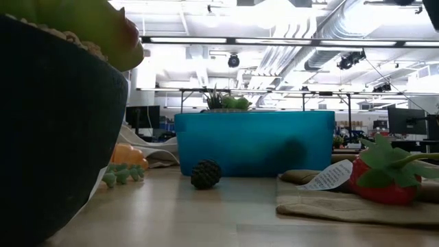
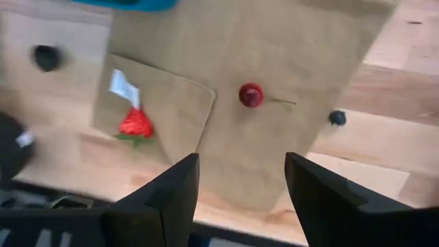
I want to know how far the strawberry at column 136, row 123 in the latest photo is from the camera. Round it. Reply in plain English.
The depth is 0.23 metres.
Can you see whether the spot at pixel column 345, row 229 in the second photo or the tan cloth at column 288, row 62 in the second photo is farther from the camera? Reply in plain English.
The tan cloth at column 288, row 62 in the second photo.
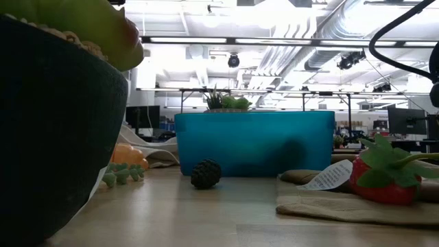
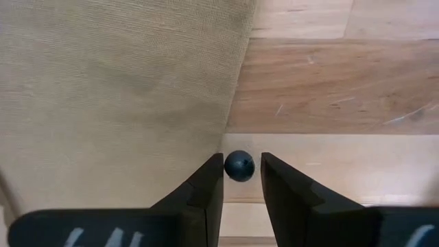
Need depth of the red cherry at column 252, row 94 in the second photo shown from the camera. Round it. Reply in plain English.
About 0.21 metres.
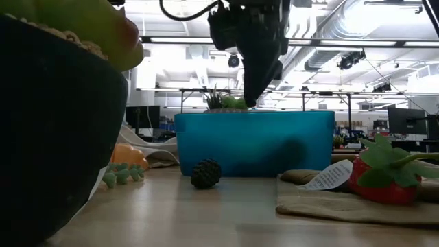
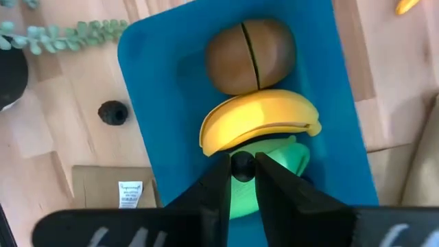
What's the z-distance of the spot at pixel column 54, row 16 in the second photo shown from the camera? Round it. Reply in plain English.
Close to 0.22 metres.
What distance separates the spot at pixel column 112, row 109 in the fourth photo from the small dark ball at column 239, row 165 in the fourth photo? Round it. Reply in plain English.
Just about 0.06 metres.
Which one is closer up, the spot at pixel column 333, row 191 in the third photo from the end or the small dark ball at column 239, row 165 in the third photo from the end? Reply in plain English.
The spot at pixel column 333, row 191 in the third photo from the end.
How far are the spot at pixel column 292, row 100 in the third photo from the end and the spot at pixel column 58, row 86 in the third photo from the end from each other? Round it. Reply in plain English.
Close to 0.10 metres.
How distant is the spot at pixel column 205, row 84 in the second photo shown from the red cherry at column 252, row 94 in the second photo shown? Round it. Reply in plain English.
approx 0.05 metres
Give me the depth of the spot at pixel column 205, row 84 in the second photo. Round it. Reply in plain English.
Close to 0.22 metres.
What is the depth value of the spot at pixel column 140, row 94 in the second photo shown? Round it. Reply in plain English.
Close to 0.23 metres.
